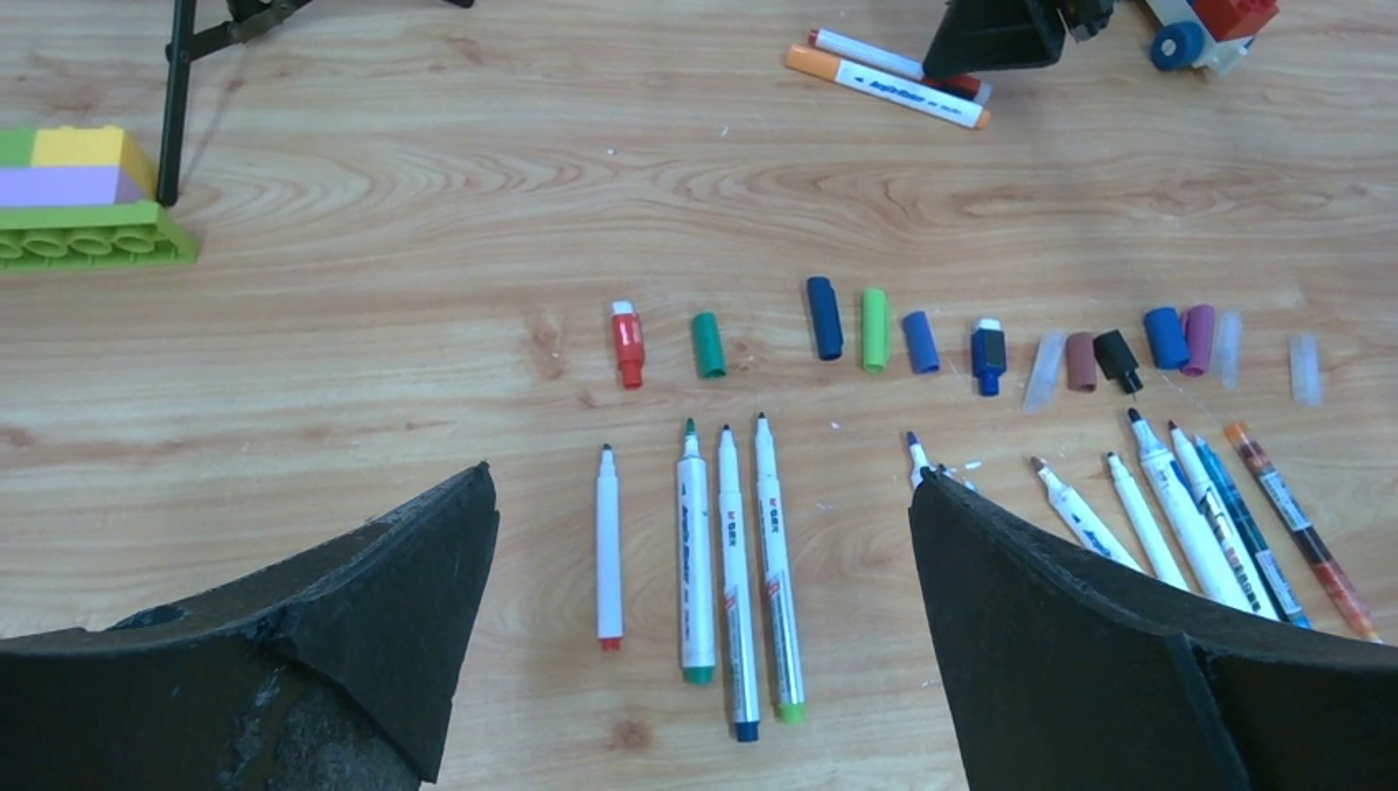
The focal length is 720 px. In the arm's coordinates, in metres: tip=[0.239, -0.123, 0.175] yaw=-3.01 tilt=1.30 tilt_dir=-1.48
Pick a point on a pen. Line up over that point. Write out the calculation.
Pen: pixel (769, 486)
Spot straight below the gripper: (646, 596)
Offset right in the image ≈ 0.051 m
Offset up in the image ≈ 0.047 m
Image right, in the arm's axes = (cos(yaw), sin(yaw)) = (cos(-3.01), sin(-3.01)) = (-0.991, -0.131)
Image up, in the arm's axes = (-sin(yaw), cos(yaw)) = (0.131, -0.991)
Move = offset right · image right + offset up · image up = 0.051 · (-0.991, -0.131) + 0.047 · (0.131, -0.991) = (-0.044, -0.053) m
New position = tip + move = (0.239, -0.123) + (-0.044, -0.053) = (0.195, -0.176) m
Distance to move = √((-0.044)² + (-0.053)²) = 0.069 m
Lined up before moving (within 0.02 m)? 0.069 ≥ 0.02, so no
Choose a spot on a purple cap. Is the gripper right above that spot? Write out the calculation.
Purple cap: pixel (1200, 313)
Spot straight below the gripper: (646, 596)
Offset right in the image ≈ 0.293 m
Offset up in the image ≈ 0.156 m
Image right, in the arm's axes = (cos(yaw), sin(yaw)) = (cos(-3.01), sin(-3.01)) = (-0.991, -0.131)
Image up, in the arm's axes = (-sin(yaw), cos(yaw)) = (0.131, -0.991)
Move = offset right · image right + offset up · image up = 0.293 · (-0.991, -0.131) + 0.156 · (0.131, -0.991) = (-0.270, -0.193) m
New position = tip + move = (0.239, -0.123) + (-0.270, -0.193) = (-0.031, -0.316) m
Distance to move = √((-0.270)² + (-0.193)²) = 0.332 m
Lined up (within 0.02 m)? 0.332 ≥ 0.02, so no
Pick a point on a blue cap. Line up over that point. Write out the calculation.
Blue cap: pixel (818, 287)
Spot straight below the gripper: (646, 596)
Offset right in the image ≈ 0.076 m
Offset up in the image ≈ 0.148 m
Image right, in the arm's axes = (cos(yaw), sin(yaw)) = (cos(-3.01), sin(-3.01)) = (-0.991, -0.131)
Image up, in the arm's axes = (-sin(yaw), cos(yaw)) = (0.131, -0.991)
Move = offset right · image right + offset up · image up = 0.076 · (-0.991, -0.131) + 0.148 · (0.131, -0.991) = (-0.056, -0.157) m
New position = tip + move = (0.239, -0.123) + (-0.056, -0.157) = (0.183, -0.280) m
Distance to move = √((-0.056)² + (-0.157)²) = 0.167 m
Lined up before moving (within 0.02 m)? 0.167 ≥ 0.02, so no
